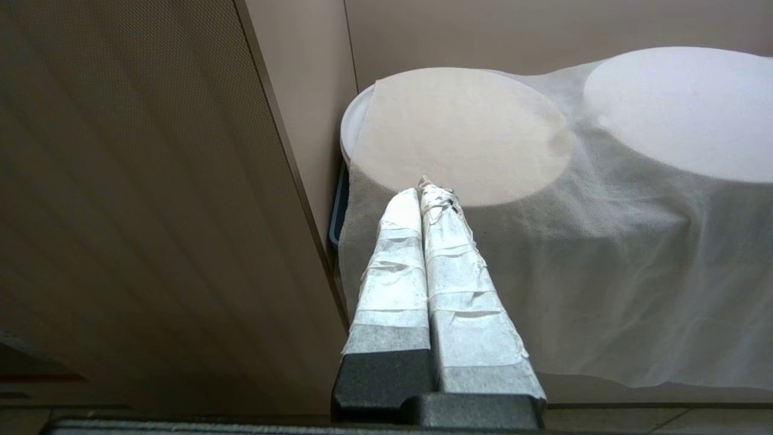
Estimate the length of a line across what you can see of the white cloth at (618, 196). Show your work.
Physical size ~ 37.4 cm
Edge pixels: (618, 83), (618, 382)
Size in pixels = 382 - 83 = 299 px
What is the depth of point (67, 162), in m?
0.273
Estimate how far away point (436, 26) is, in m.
0.545
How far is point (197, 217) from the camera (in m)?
0.312
